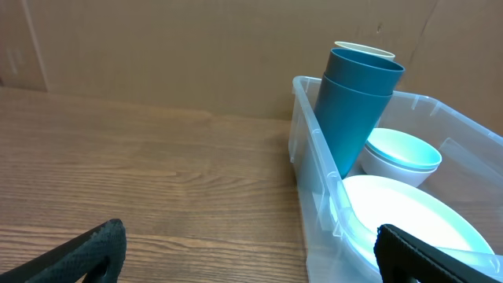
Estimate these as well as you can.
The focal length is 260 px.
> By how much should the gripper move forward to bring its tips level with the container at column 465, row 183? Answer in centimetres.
About 25.4 cm along the axis.
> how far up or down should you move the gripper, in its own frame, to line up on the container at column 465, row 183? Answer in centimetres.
In the tool frame, the vertical correction needed to align with the container at column 465, row 183 is 15.8 cm down.
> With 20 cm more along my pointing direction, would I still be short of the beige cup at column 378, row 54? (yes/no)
Yes.
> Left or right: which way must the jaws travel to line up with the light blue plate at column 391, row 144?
right
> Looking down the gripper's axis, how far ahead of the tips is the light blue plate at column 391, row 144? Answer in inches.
Close to 12.3 in.
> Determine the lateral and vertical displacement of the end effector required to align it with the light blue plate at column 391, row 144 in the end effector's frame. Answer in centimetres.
The gripper should go 23.4 cm to the right and 11.9 cm down.
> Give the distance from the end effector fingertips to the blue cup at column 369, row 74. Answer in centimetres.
25.3 cm, roughly.
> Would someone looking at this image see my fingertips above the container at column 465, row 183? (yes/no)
No.
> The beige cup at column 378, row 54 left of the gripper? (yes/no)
No.
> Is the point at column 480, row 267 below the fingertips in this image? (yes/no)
Yes.
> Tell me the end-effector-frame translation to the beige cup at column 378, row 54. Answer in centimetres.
Using the gripper's own axes, the move from the fingertips to the beige cup at column 378, row 54 is 17.0 cm to the right, 2.8 cm up and 29.0 cm forward.
